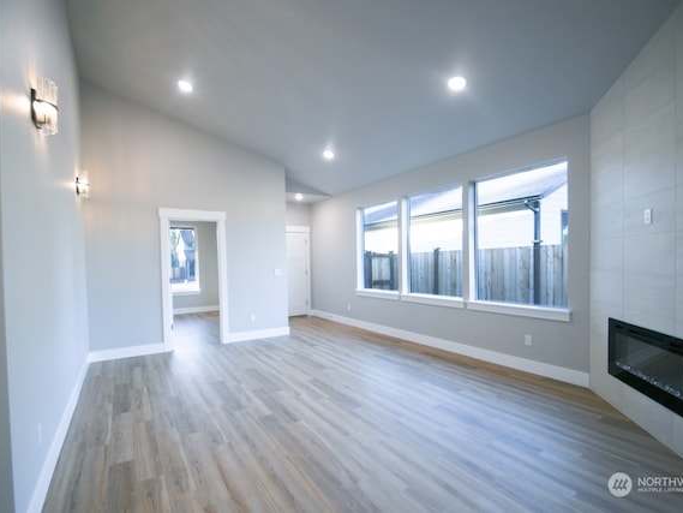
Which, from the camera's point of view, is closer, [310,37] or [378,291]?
[310,37]

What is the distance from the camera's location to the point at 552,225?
3.91 metres

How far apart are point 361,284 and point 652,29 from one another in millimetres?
5237

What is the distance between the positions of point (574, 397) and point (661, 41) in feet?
9.86

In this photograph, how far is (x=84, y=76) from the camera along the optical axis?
15.3 feet

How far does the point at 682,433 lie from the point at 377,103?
12.7ft

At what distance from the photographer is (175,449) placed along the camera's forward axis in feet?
8.43

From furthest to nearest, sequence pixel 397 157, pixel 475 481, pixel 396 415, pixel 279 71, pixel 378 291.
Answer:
pixel 378 291
pixel 397 157
pixel 279 71
pixel 396 415
pixel 475 481

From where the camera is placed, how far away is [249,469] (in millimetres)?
2308

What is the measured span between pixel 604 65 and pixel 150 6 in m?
4.04

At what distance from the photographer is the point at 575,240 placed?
358 centimetres

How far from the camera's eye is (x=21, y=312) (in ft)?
5.92

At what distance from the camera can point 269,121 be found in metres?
4.87

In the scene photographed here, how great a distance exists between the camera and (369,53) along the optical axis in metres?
3.20

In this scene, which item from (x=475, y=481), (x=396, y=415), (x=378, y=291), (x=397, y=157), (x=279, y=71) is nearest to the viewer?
(x=475, y=481)

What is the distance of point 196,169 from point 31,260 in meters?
3.84

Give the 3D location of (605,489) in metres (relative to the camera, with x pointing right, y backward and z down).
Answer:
(1.57, -2.03, 1.38)

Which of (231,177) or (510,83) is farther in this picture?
(231,177)

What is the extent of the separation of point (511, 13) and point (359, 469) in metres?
3.38

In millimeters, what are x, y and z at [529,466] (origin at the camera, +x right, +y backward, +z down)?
(1236, -2245, 1376)

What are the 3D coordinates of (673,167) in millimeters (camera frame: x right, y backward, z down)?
(2336, -2405, -624)

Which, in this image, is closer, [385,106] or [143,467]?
[143,467]

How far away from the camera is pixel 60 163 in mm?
3119
